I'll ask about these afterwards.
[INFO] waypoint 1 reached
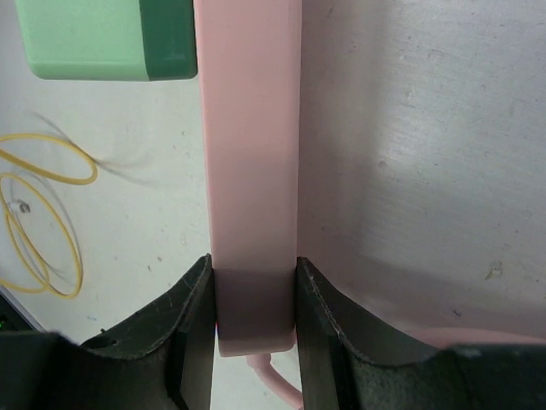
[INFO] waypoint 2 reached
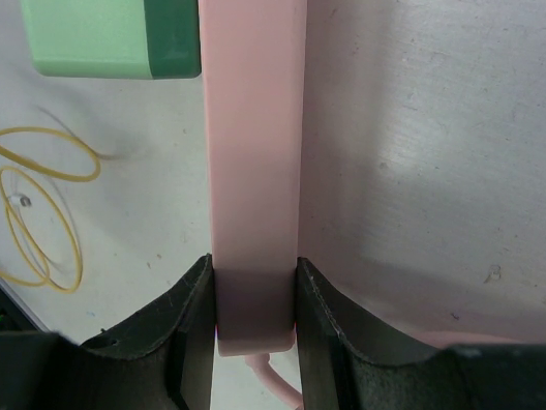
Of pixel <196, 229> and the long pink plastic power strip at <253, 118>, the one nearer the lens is the long pink plastic power strip at <253, 118>.
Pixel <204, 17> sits 9.9 cm from the camera.
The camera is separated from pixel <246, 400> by 21.4 cm.
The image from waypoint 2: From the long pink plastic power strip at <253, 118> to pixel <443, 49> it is 5.4 cm.
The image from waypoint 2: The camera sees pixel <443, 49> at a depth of 11.1 cm.
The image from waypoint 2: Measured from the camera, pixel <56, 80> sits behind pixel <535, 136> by 13.5 cm.
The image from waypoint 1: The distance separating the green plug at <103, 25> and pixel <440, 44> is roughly 8.7 cm.
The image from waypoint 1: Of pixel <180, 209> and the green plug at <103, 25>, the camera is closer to the green plug at <103, 25>.
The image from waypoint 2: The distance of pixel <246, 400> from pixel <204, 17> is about 19.0 cm.
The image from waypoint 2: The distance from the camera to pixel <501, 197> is 11.3 cm.
